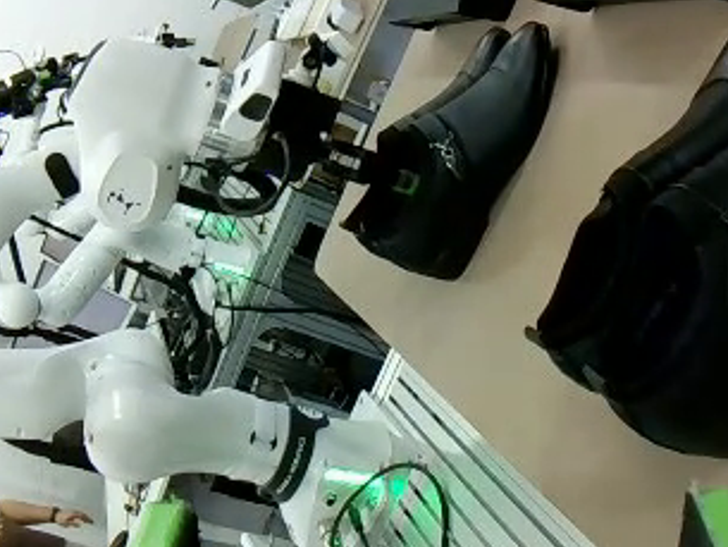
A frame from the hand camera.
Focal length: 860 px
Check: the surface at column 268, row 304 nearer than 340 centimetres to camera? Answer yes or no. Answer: yes
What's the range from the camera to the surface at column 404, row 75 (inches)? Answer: 47.3 inches
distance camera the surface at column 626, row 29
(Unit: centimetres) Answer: 71.9 centimetres
